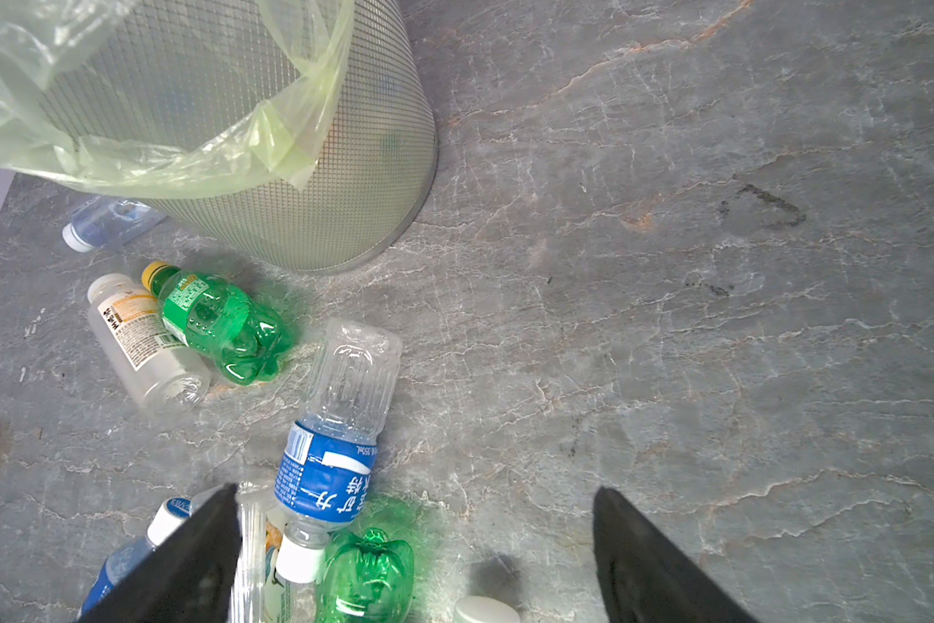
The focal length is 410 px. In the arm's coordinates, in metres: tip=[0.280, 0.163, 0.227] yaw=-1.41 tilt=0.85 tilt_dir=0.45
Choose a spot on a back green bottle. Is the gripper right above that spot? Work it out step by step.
Back green bottle: at (232, 329)
Spot straight below the gripper: (506, 459)
Error right in the picture ≈ -0.199 m
Error up in the picture ≈ 0.090 m
Picture right, in the arm's axes = (cos(yaw), sin(yaw)) = (cos(-1.41), sin(-1.41)) = (0.160, -0.987)
Picture up, in the arm's axes = (-sin(yaw), cos(yaw)) = (0.987, 0.160)
Move = error right × picture right + error up × picture up = -0.199 × (0.160, -0.987) + 0.090 × (0.987, 0.160) = (0.057, 0.211) m
New position = tip + move = (0.280, 0.163) + (0.057, 0.211) = (0.337, 0.374) m
Length of the move = √(0.057² + 0.211²) = 0.219 m
Lined up (within 0.02 m)? 0.219 ≥ 0.02, so no
